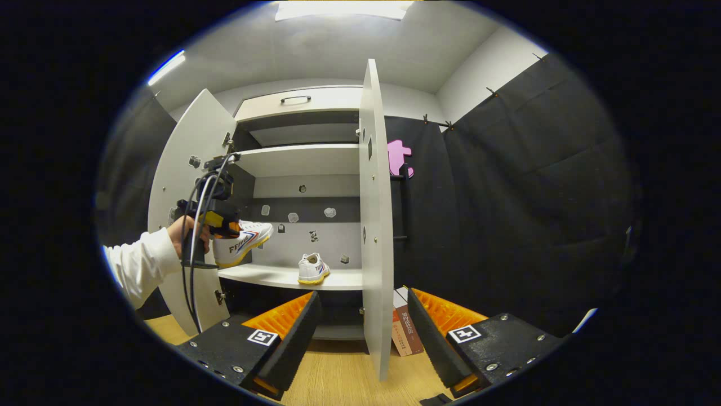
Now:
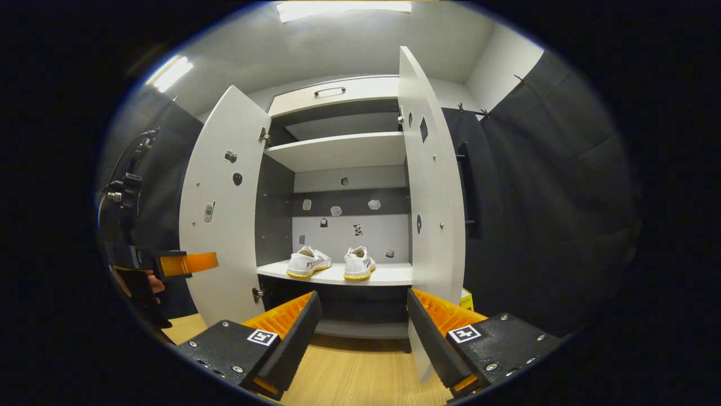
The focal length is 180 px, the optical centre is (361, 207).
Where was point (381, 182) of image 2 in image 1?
[338, 191]
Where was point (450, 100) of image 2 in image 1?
[417, 110]
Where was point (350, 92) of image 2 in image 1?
[315, 101]
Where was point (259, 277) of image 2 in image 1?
[220, 280]
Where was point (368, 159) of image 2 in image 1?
[326, 168]
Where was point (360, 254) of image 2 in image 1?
[314, 260]
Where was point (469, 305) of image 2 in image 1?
hidden
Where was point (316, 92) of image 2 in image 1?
[283, 99]
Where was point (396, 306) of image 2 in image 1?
[352, 309]
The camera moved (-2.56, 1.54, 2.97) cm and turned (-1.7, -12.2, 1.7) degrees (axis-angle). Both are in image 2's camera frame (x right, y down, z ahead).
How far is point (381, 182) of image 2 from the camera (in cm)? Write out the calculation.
In image 1: (338, 191)
Lens distortion: small
Without the rotation = (338, 191) rotated by (1.7, 12.2, -1.7) degrees = (376, 186)
Shift in x = 376 - 381 = -5 px, too small to triangulate
Depth by eye ≈ 78.5 cm
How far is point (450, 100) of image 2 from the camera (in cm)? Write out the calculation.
In image 1: (417, 110)
Lens distortion: too large to triangulate
Depth by eye ≈ 146.0 cm
